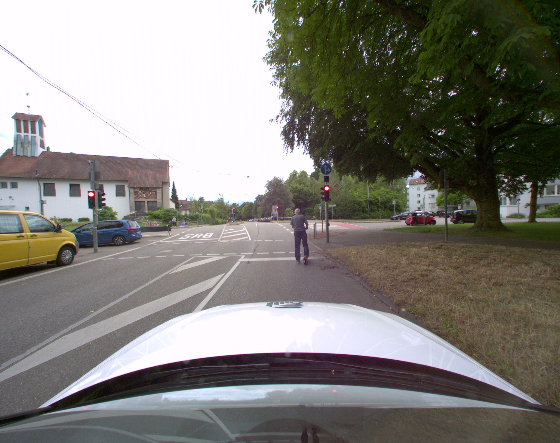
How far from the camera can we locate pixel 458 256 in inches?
221

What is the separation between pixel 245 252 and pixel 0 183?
1975 inches

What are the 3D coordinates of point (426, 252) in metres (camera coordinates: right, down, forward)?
(4.21, 0.88, 6.38)

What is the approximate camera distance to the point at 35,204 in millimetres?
37124

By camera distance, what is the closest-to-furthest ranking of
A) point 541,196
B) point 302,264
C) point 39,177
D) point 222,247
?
1. point 302,264
2. point 222,247
3. point 541,196
4. point 39,177

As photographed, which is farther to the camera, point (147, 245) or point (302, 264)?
point (147, 245)

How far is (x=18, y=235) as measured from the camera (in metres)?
6.54

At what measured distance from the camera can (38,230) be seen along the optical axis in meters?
7.29

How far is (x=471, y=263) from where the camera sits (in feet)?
15.9

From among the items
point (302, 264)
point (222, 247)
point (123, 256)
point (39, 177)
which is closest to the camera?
point (302, 264)

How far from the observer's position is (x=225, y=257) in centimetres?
849

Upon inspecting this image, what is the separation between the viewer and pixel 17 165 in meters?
37.5

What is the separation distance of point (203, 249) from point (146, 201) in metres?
38.9

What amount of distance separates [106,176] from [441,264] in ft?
168

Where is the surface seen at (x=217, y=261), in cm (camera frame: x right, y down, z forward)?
(-217, 138, 781)

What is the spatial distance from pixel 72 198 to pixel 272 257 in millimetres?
47672

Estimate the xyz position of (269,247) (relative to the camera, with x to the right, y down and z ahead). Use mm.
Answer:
(-521, 1281, 11042)

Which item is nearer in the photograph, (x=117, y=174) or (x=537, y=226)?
(x=537, y=226)

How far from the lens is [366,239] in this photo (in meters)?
12.5

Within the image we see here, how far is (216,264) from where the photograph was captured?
7.36 m

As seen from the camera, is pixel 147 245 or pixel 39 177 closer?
pixel 147 245

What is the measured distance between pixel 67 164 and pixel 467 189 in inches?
2264

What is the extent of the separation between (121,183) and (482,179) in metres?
51.1
